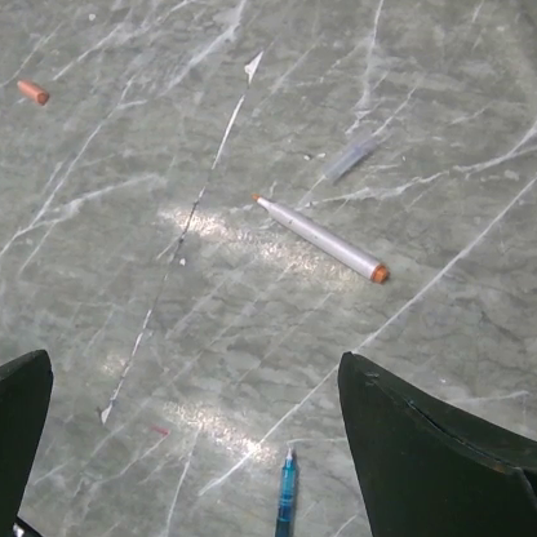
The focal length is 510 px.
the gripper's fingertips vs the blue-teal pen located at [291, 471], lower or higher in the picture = Higher.
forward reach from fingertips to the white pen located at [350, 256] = 16.1 centimeters.
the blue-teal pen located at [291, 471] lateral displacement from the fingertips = Right by 6.0 centimeters.
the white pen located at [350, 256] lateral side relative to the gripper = Right.
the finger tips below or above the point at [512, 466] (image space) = Above.
